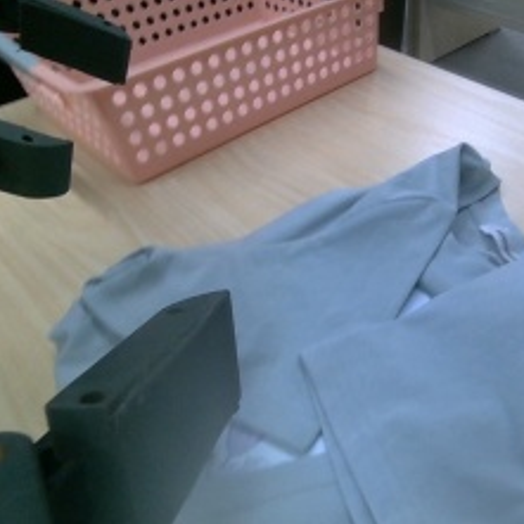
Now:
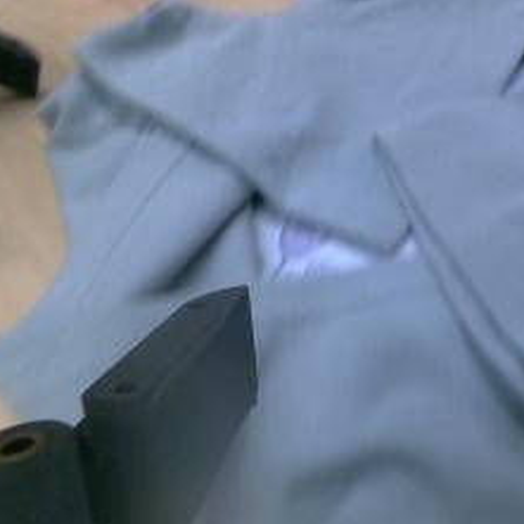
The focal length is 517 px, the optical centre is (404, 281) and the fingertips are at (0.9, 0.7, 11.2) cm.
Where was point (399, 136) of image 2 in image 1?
[317, 355]
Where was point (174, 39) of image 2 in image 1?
[157, 280]
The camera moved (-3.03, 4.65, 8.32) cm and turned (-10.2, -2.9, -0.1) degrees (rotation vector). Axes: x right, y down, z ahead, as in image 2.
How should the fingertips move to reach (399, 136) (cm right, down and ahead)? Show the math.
Match in image 1: (317, 355)
Lens distortion: small
With the camera's turn undone = (317, 355) rotated by (10.2, 2.9, 0.1) degrees = (344, 262)
Shift in y = 262 - 136 = 126 px
Pixels from centre = 262 - 281 = -19 px
Depth = (focal length * move down - pixels from centre * move ahead) / shift = (517 * 4.65 - (-19) * 8.32) / 126 = (2404.05 - (-158.08)) / 126 = 2562.13 / 126 = 20.3 cm
Right of the camera = (x - centre x) * depth / focal length = (399 - 404) * 20.3 / 517 = -0.2 cm
Down from the camera = (y - centre y) * depth / focal length = (136 - 281) * 20.3 / 517 = -5.7 cm
From the fingertips = (right, down, depth) - fingertips = (-0.2, -5.7, 20.3) - (0.9, 0.7, 11.2) = (-1.1, -6.4, 9.1) cm
Between the fingers? no
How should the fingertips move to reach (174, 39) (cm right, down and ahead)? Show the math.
Match in image 1: (157, 280)
Lens distortion: small
With the camera's turn undone = (157, 280) rotated by (10.2, 2.9, 0.1) degrees = (185, 188)
Shift in y = 188 - 39 = 149 px
Pixels from centre = 188 - 281 = -93 px
Depth = (focal length * move down - pixels from centre * move ahead) / shift = (517 * 4.65 - (-93) * 8.32) / 149 = (2404.05 - (-773.76)) / 149 = 3177.81 / 149 = 21.3 cm
Right of the camera: about -9.6 cm
Down from the camera: about -10.1 cm
From the fingertips = (right, down, depth) - fingertips = (-9.6, -10.1, 21.3) - (0.9, 0.7, 11.2) = (-10.5, -10.8, 10.1) cm
Between the fingers? no
